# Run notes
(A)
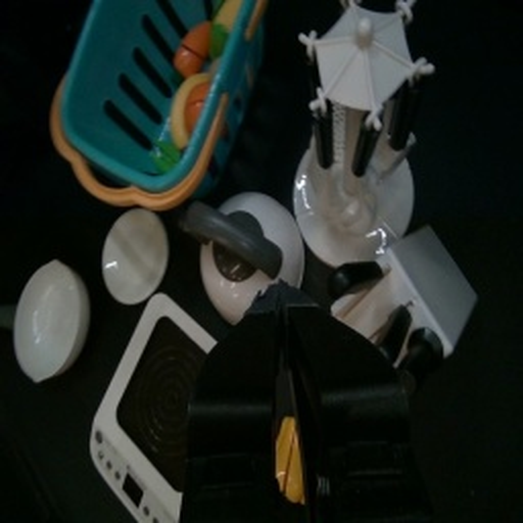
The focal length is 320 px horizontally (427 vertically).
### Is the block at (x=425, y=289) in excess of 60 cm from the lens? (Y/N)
N

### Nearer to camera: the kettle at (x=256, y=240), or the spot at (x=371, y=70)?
spot at (x=371, y=70)

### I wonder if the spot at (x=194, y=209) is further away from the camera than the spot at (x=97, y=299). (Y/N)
N

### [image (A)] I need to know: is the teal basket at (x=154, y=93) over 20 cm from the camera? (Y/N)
Y

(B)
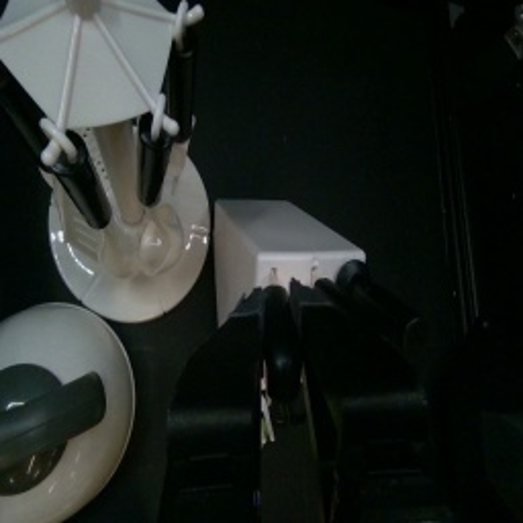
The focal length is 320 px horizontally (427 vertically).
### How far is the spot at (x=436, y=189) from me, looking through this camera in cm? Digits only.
39.2

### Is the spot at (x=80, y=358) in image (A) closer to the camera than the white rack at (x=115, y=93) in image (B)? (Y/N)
N

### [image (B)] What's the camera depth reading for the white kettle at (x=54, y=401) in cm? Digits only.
17.0

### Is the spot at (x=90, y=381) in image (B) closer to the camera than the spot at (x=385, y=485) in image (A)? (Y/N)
N

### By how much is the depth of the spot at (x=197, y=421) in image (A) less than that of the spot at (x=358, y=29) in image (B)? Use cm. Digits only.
32.5

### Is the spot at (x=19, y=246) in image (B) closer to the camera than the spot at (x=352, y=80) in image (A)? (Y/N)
N

